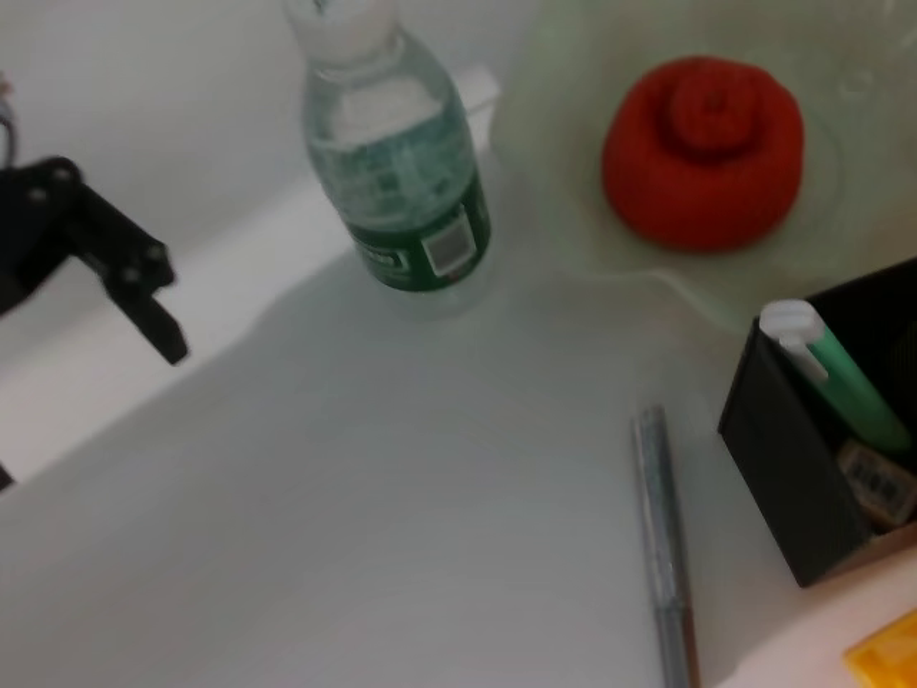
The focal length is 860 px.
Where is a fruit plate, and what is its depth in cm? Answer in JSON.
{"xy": [841, 56], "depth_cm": 40.8}
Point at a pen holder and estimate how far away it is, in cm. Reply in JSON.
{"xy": [784, 437], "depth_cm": 27.1}
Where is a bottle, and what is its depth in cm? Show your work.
Location: (390, 146)
Endpoints: (314, 168), (469, 133)
Size in the image = √((469 - 314)² + (168 - 133)²) = 159 px
Real size ≈ 5.8 cm
Distance = focal length × real size / size in the image = 860 × 5.8 / 159 = 31.4 cm
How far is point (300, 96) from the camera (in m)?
0.464
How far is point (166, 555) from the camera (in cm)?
36.6
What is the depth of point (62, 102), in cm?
49.2
